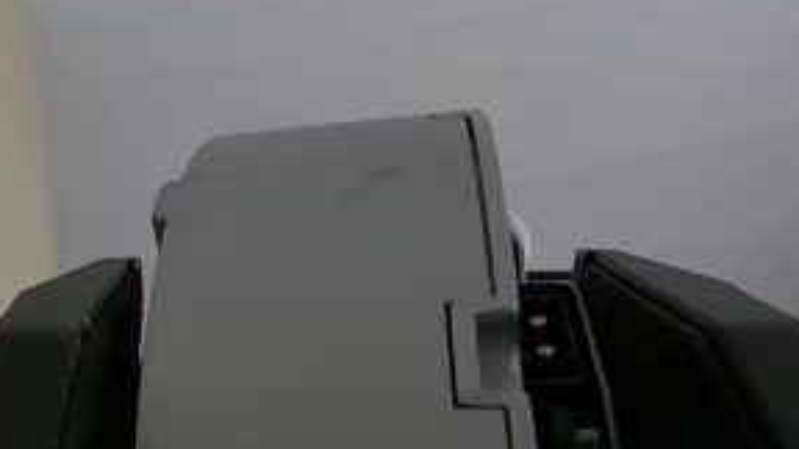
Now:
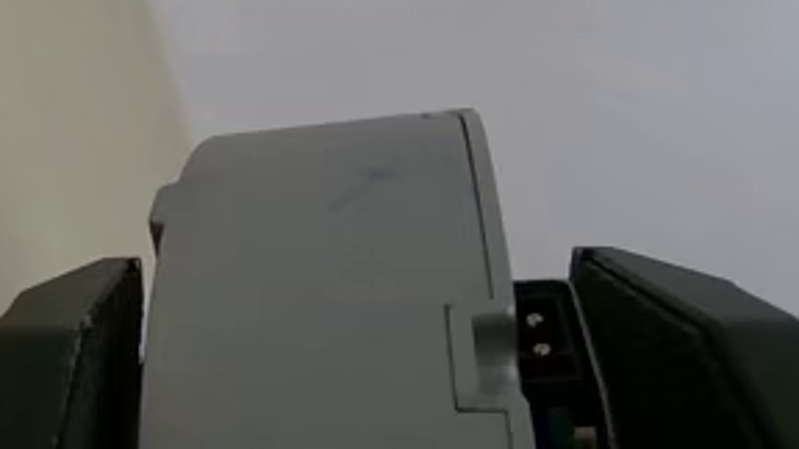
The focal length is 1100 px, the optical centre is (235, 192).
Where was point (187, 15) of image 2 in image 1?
out of view
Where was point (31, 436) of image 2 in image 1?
on the gripper
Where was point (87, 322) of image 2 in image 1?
on the gripper
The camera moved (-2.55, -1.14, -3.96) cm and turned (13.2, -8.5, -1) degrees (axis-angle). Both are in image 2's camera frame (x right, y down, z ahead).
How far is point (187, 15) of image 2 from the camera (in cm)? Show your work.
Match in image 1: out of view, so can't triangulate
Depth ≈ 64.2 cm
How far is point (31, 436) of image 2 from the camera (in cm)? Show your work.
Match in image 1: it moves with the camera, so can't triangulate
Depth ≈ 6.7 cm
